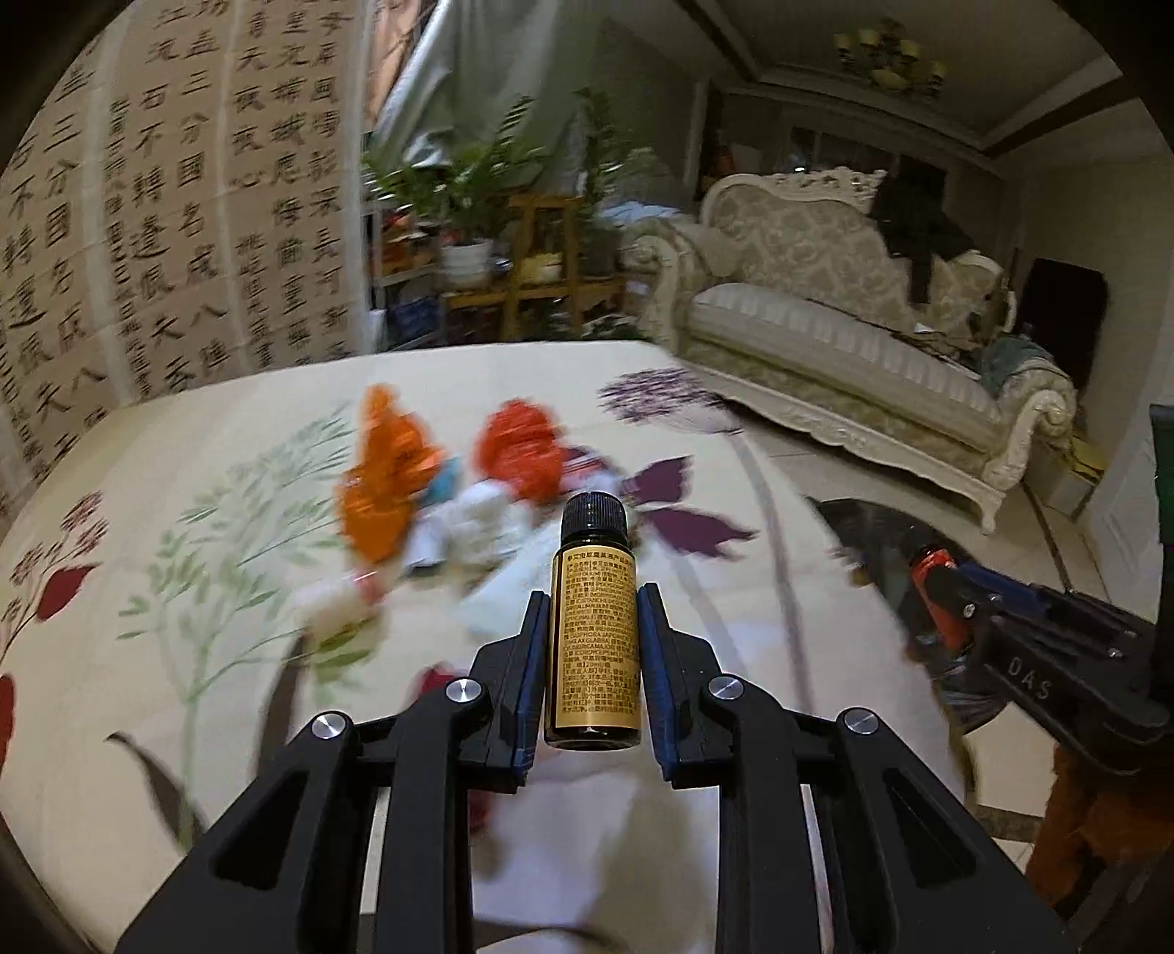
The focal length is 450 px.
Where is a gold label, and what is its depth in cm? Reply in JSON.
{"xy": [593, 632], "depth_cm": 10.3}
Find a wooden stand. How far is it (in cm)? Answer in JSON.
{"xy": [529, 243], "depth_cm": 120.4}
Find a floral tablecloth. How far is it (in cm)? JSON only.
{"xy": [221, 470], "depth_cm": 26.2}
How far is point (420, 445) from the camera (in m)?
0.243
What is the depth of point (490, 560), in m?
0.208
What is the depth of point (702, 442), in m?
0.334
